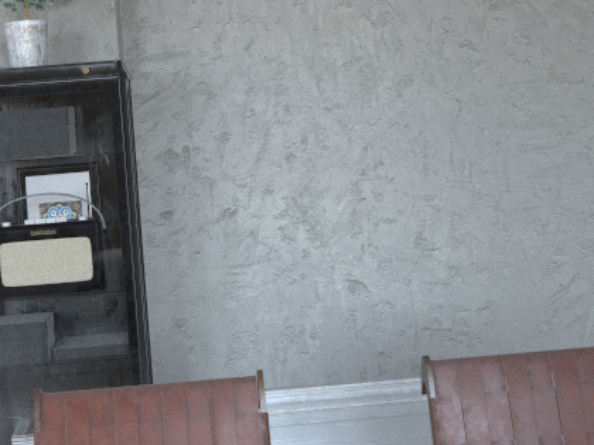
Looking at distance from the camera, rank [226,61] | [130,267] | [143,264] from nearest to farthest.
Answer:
[130,267] < [143,264] < [226,61]

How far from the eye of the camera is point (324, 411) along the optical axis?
4.51 metres

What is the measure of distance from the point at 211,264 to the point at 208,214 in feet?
0.59

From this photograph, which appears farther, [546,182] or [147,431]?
[546,182]

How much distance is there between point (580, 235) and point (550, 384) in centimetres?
184

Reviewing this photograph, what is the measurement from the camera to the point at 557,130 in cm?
452

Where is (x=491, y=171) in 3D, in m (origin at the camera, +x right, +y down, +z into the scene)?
(0.69, -0.18, 4.51)

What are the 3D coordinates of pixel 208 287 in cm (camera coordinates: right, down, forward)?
(-31, 23, 446)

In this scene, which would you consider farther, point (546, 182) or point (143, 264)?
point (546, 182)

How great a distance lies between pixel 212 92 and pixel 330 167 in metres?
0.49

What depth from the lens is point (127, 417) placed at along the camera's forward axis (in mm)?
2735

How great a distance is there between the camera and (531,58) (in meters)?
4.49

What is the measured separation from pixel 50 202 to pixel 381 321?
1350 millimetres

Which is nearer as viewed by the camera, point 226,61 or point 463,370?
point 463,370

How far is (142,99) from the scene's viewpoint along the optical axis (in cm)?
438

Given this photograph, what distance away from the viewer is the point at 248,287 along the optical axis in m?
4.47

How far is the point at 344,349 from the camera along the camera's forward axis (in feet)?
14.8

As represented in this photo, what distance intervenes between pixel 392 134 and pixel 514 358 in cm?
175

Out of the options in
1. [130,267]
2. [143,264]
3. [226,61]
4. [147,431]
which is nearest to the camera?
[147,431]

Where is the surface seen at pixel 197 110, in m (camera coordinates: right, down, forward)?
(-0.35, -0.39, 4.40)

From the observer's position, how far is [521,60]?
4.48 m

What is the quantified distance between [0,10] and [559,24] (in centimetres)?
197

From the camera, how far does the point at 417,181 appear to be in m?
4.49
